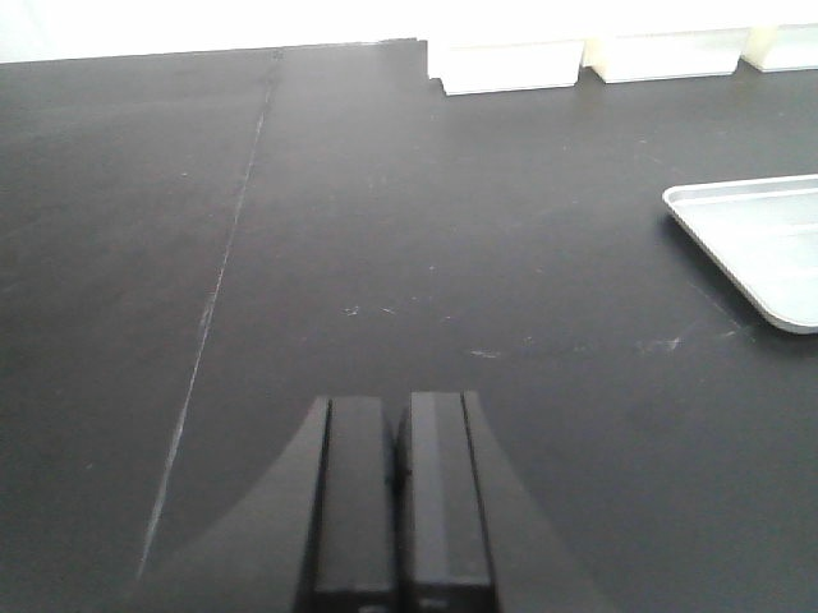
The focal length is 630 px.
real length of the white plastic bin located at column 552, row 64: 147 mm.
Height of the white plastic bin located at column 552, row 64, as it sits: 42 mm.
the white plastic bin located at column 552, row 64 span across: 43 mm.
